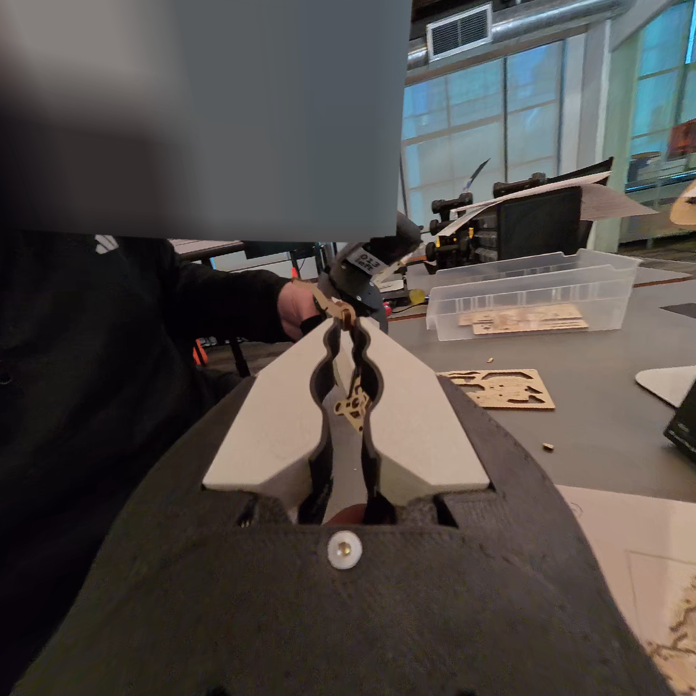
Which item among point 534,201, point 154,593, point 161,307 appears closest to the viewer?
point 154,593

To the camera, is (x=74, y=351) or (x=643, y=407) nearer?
(x=74, y=351)

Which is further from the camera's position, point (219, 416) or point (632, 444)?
point (632, 444)

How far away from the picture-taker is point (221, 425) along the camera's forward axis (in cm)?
7.7

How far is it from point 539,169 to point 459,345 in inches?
210.98

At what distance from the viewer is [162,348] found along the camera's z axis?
32.9 cm

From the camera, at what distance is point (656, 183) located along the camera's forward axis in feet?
12.523

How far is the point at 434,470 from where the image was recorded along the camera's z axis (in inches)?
2.62

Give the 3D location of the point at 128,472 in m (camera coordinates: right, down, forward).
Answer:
(-0.183, 0.104, 0.244)

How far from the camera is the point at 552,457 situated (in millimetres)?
245

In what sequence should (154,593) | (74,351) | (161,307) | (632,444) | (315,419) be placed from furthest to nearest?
1. (161,307)
2. (632,444)
3. (74,351)
4. (315,419)
5. (154,593)

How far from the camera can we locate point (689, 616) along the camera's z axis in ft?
0.375

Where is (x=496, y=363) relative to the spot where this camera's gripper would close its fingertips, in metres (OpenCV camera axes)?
(0.211, 0.037, 0.266)

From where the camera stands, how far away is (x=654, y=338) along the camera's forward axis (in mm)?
403

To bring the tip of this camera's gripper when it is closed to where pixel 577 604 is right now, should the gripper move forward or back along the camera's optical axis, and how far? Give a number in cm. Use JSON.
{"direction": "back", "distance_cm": 10.6}

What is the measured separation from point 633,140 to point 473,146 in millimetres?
2031

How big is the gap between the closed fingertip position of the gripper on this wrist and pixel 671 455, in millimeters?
278

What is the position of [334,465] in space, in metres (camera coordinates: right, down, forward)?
(-0.013, 0.116, 0.286)

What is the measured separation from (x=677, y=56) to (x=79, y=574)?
6639 millimetres

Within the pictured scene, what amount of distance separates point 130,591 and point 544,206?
81.0 centimetres

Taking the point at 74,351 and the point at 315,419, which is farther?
the point at 74,351

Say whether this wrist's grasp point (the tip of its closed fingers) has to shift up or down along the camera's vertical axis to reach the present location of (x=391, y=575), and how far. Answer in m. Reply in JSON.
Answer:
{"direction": "down", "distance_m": 0.051}

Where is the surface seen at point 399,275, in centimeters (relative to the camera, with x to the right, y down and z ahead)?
(25.2, -35.7, 143.4)

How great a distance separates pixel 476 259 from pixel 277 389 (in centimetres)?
97.7

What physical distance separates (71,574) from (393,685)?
0.299 metres

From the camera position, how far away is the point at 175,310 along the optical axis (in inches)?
16.66

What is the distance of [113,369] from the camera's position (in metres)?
0.244
